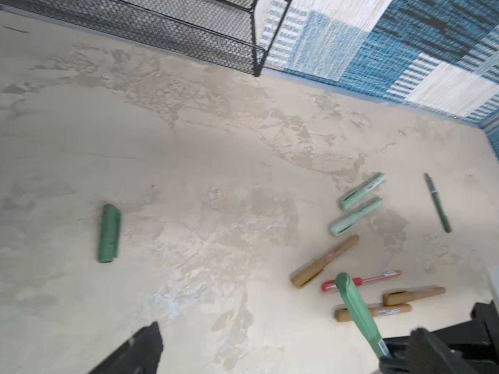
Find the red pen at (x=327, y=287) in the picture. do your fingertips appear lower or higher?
Lower.
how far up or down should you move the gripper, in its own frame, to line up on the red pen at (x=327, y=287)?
17.4 cm down.
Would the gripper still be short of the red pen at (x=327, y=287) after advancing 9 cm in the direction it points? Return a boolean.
True
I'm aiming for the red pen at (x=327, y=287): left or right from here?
Right.
